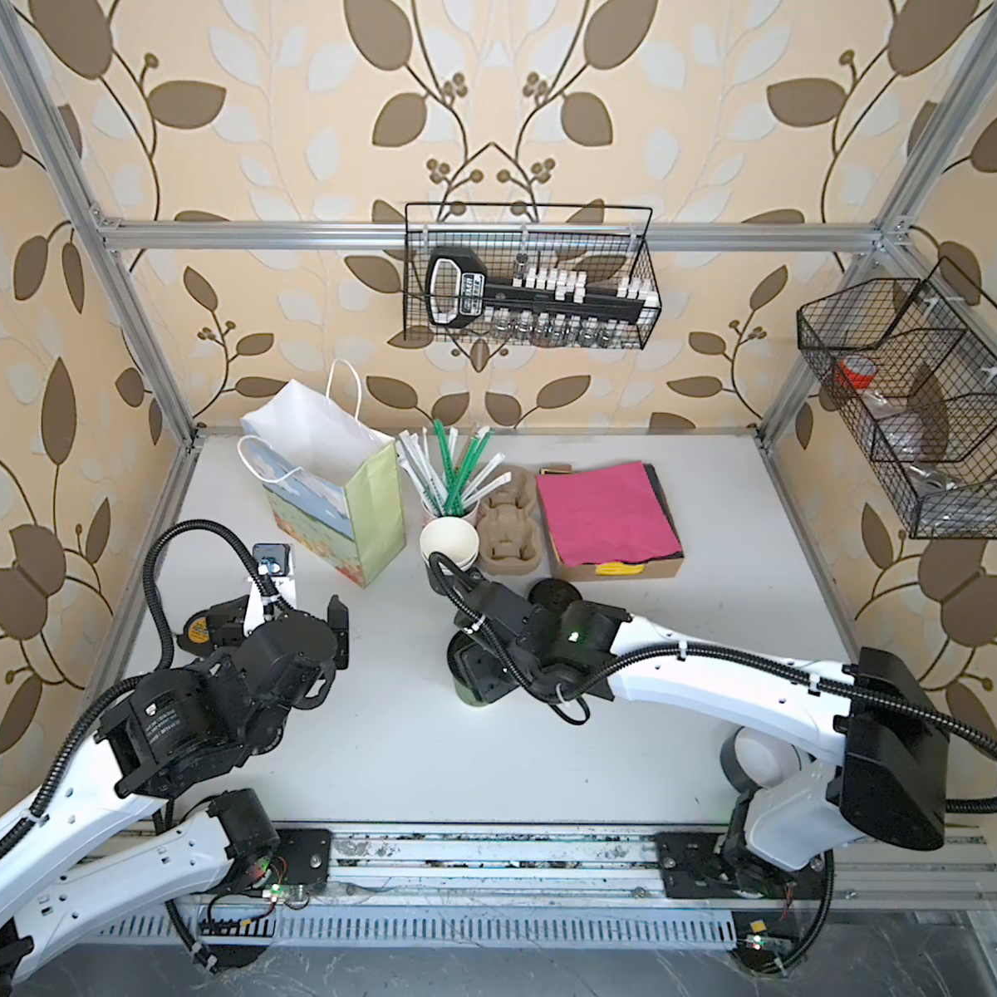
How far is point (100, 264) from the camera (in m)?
0.96
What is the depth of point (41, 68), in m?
0.79
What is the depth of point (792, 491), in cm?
118.8
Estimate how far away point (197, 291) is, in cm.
102.8
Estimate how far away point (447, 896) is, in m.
0.73
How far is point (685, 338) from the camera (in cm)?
109.7
